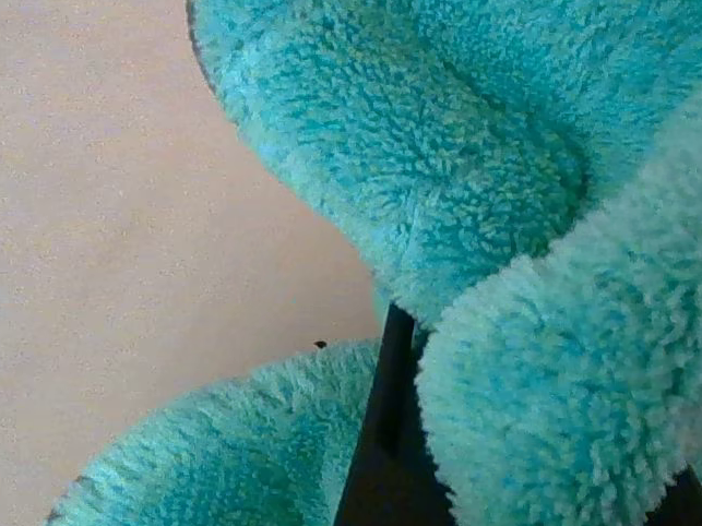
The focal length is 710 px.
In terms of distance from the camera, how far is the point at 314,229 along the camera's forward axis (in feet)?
0.630

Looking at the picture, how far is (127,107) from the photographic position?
21.0cm

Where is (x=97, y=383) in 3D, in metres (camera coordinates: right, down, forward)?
(-0.056, 0.027, 0.166)

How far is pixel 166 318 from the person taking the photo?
173 mm

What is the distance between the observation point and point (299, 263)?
0.609 ft

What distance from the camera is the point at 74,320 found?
0.572 feet

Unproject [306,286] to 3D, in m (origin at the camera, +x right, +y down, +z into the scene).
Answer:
(-0.011, 0.006, 0.183)

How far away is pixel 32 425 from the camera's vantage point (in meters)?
0.164

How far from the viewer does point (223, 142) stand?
200 mm

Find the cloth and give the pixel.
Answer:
[568, 211]

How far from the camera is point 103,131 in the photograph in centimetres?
20.6

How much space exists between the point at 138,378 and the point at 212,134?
7.2 cm
